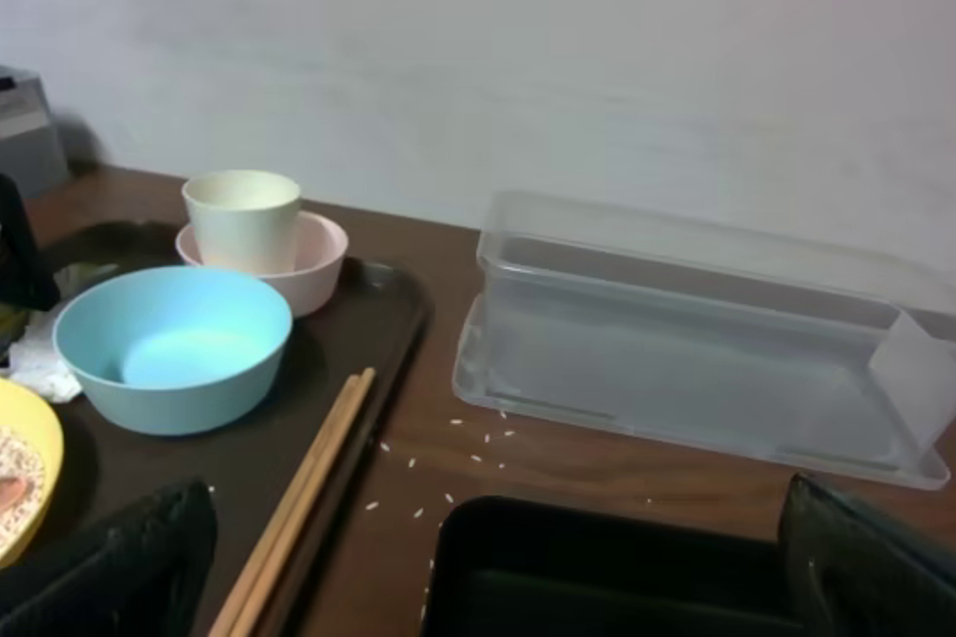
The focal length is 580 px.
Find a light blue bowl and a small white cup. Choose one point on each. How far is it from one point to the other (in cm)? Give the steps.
Light blue bowl: pixel (170, 335), depth ≈ 35.9 cm
Small white cup: pixel (238, 248), depth ≈ 37.8 cm
Gap in the image plane ≈ 6.6 cm
Depth gap = 37.8 - 35.9 = 1.9 cm
Distance = √(gap in the image plane² + depth gap²) = √(6.6² + 1.9²) = 6.9 cm
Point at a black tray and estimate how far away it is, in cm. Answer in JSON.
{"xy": [360, 335], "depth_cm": 41.6}
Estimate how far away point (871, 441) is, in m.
0.369
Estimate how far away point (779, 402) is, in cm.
36.3
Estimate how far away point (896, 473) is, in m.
0.364
